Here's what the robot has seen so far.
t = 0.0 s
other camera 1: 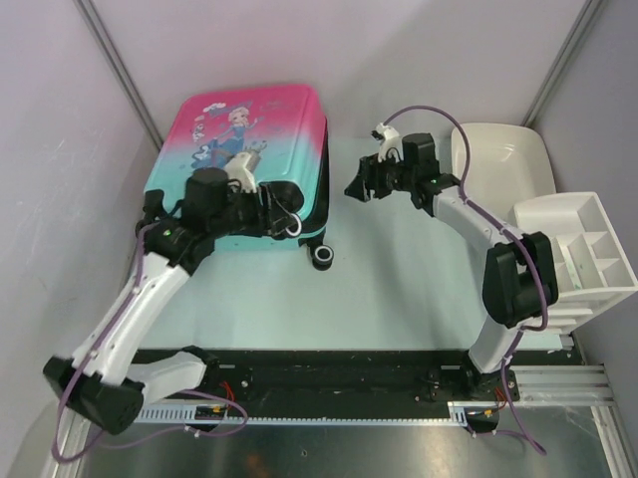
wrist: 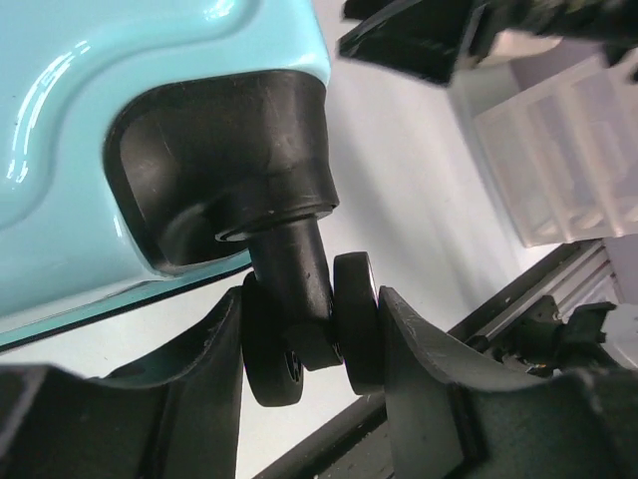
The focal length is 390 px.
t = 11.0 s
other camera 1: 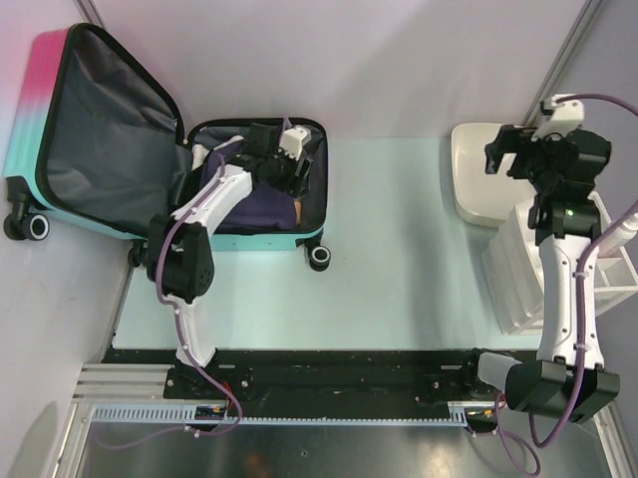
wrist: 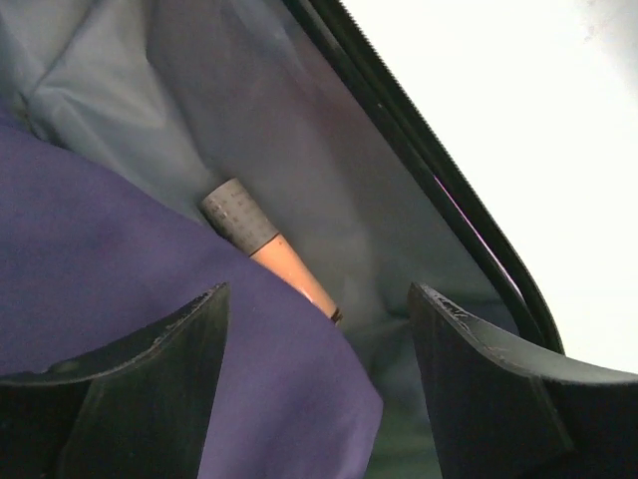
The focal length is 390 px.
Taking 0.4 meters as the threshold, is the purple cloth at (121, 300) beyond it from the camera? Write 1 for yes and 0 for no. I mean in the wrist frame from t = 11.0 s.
0
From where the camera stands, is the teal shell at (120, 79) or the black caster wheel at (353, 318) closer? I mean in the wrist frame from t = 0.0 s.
The teal shell is nearer the lens.
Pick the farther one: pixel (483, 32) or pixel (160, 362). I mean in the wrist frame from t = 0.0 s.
It would be pixel (483, 32).
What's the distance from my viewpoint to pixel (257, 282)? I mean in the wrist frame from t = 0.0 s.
Roughly 0.134 meters.
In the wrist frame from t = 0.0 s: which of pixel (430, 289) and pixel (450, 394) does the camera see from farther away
Pixel (430, 289) lies farther out.
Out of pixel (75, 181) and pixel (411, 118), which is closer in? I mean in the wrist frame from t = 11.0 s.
Pixel (411, 118) sits closer.
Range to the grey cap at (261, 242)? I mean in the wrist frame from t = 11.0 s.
Approximately 0.244 meters.
